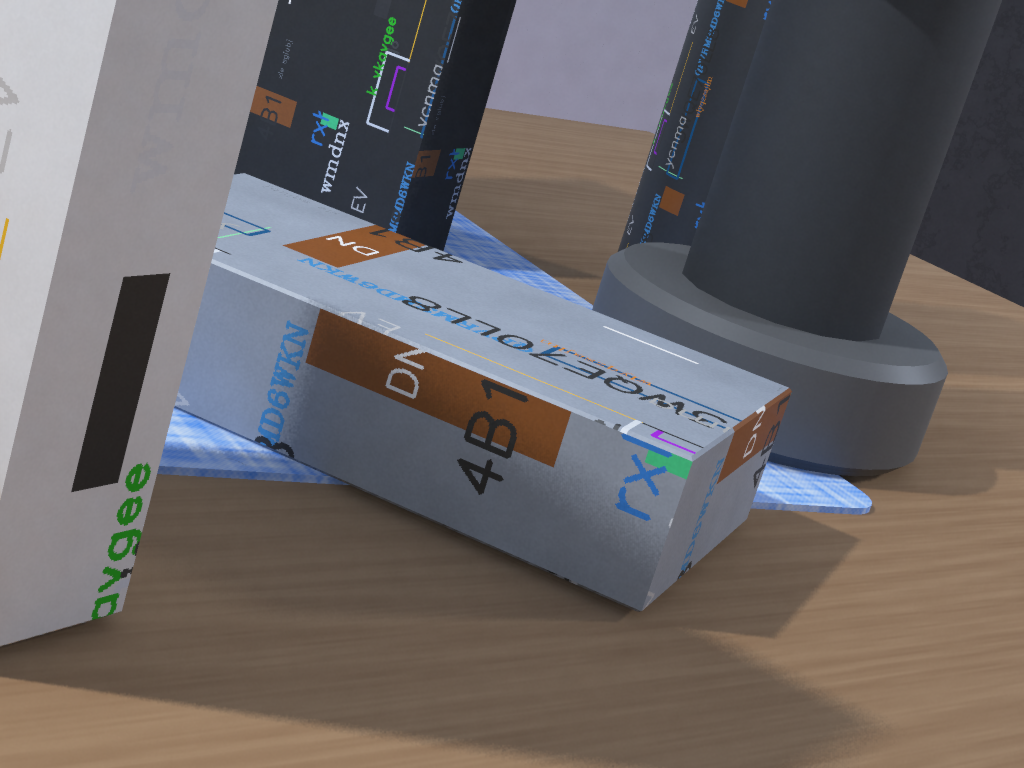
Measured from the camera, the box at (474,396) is 43.4 cm away.
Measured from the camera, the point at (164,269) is 32.8 cm away.
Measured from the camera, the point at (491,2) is 63.8 cm away.
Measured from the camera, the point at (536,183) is 86.0 cm away.
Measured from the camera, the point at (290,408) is 45.2 cm away.
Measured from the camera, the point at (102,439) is 33.2 cm away.
